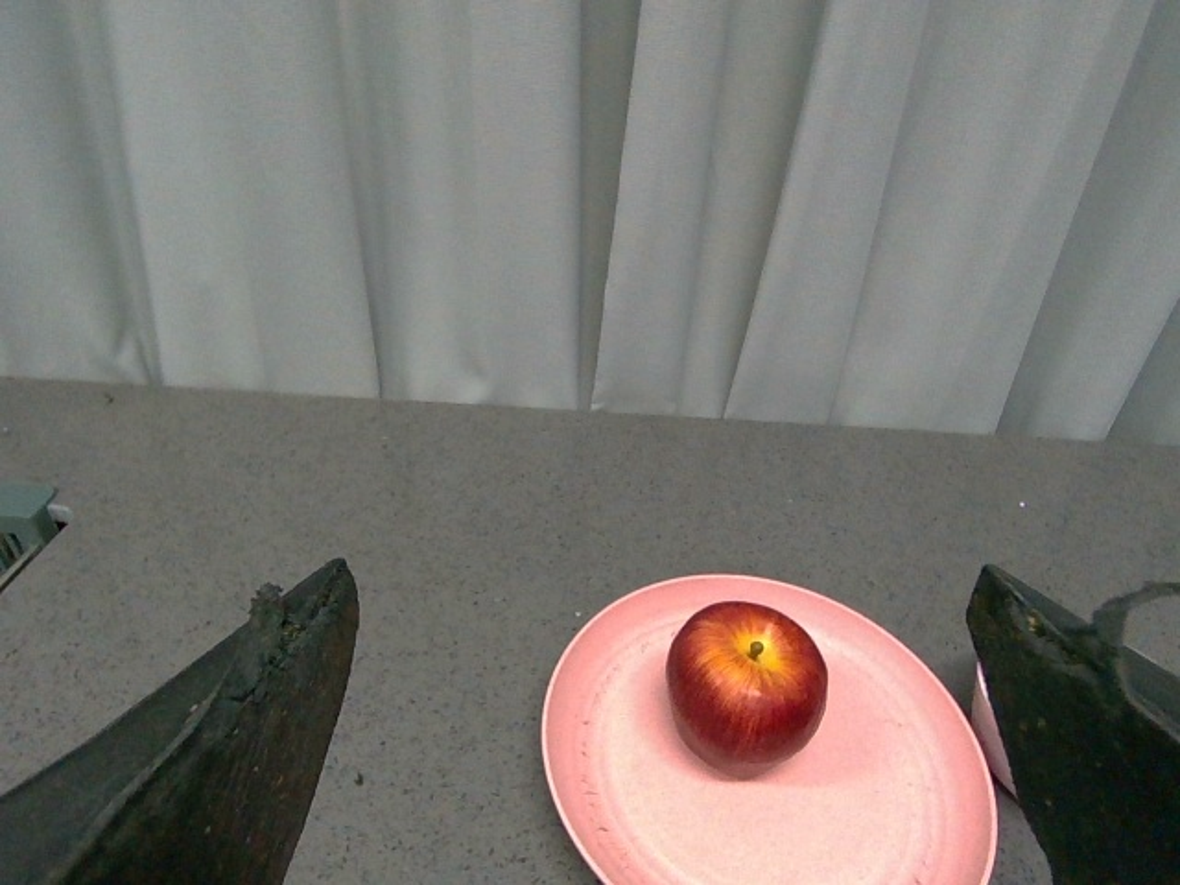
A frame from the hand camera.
The estimated width of the apple near (747, 672) is 8cm.
From where the picture was taken, the apple near (747, 672) is about 35cm away.
